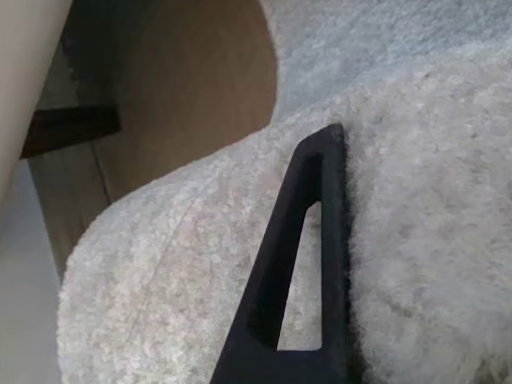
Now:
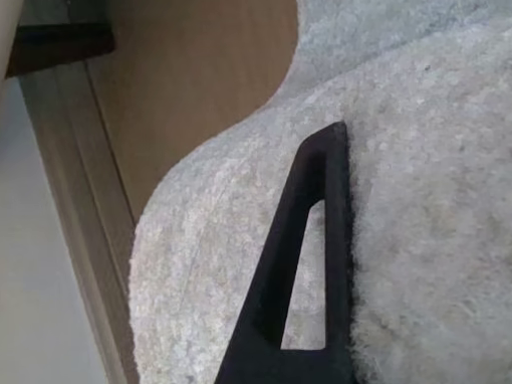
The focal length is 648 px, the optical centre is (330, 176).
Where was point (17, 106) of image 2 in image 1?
[27, 185]
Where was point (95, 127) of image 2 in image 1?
[100, 204]
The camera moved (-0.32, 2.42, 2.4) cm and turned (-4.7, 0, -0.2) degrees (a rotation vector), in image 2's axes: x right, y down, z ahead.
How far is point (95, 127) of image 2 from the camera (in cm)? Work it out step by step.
Match in image 1: (100, 204)
Lens distortion: small
Corrected for the turn = (100, 204) rotated by (4.7, 0, 0.2) degrees = (100, 150)
Disparity in y = 150 − 127 = 23 px
Pixels from centre = 150 − 176 = -26 px
Depth = (focal length × move down − pixels from centre × move ahead) ÷ disparity = (648 × 2.42 − (-26) × 2.4) ÷ 23 = (1568.16 − (-62.4)) ÷ 23 = 1630.56 ÷ 23 = 70.9 cm
